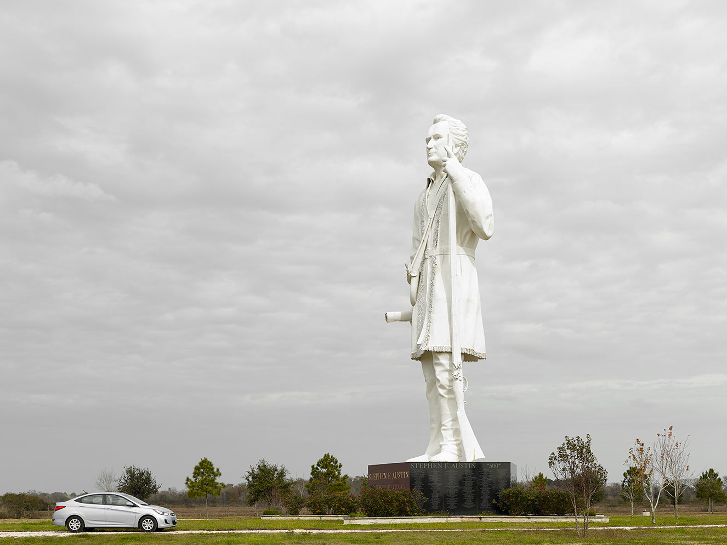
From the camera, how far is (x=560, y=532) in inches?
667

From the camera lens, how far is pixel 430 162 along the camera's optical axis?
2103cm

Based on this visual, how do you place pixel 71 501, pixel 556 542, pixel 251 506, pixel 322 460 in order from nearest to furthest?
pixel 556 542 → pixel 71 501 → pixel 322 460 → pixel 251 506

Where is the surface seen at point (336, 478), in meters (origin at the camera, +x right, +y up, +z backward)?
(-1.12, -8.58, -34.42)

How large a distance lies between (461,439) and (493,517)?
1962 mm

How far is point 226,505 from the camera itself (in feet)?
181

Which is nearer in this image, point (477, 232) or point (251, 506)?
point (477, 232)

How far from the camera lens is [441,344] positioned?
20.4 m

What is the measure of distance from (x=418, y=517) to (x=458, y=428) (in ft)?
8.07

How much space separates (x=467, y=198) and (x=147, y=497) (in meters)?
27.2

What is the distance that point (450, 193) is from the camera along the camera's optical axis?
20.8 meters

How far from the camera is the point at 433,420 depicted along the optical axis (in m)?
20.9

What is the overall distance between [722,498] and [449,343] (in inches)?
1046

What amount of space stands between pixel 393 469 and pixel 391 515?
4.32 feet

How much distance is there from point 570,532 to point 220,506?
4032cm

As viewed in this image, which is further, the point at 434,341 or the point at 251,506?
the point at 251,506

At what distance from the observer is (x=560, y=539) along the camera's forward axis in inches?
600

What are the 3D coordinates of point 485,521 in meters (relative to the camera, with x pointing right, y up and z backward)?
(2.81, -5.74, -18.94)

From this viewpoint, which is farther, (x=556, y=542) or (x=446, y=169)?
(x=446, y=169)

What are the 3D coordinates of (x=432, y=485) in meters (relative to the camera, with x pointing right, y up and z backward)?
(1.65, -5.06, -19.57)

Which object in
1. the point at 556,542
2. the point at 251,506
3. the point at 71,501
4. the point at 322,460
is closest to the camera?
the point at 556,542

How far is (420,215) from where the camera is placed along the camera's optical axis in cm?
2207

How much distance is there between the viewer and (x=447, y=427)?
66.9ft
